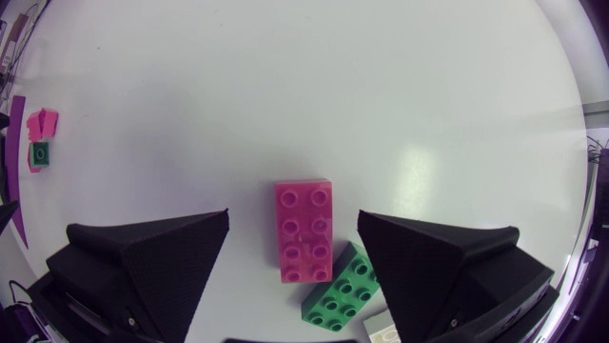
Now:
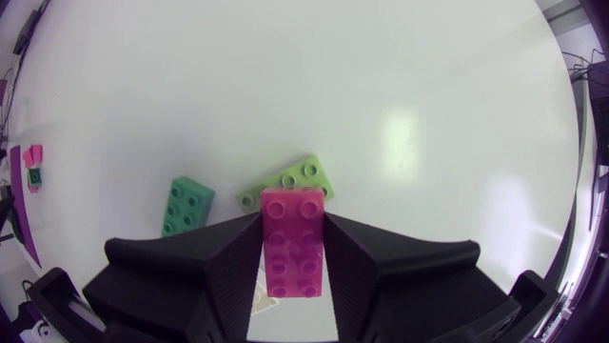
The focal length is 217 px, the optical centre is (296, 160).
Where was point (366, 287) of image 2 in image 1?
on the gripper
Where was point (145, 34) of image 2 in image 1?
[317, 25]
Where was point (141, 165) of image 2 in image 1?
hidden
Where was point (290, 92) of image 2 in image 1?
[475, 180]
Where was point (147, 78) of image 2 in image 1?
[326, 97]
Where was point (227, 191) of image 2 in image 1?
hidden
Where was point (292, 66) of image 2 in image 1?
[480, 155]
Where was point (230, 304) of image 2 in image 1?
on the gripper
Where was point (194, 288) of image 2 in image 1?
on the gripper
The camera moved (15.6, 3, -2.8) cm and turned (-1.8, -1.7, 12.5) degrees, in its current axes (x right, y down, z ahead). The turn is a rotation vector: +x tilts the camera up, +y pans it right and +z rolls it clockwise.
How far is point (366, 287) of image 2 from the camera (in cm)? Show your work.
Same point in image 1: it moves with the camera, so can't triangulate
Depth by eye ≈ 4.9 cm
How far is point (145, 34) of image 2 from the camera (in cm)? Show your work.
Same point in image 1: (317, 25)
Lens distortion: too large to triangulate
Depth by eye ≈ 15.7 cm
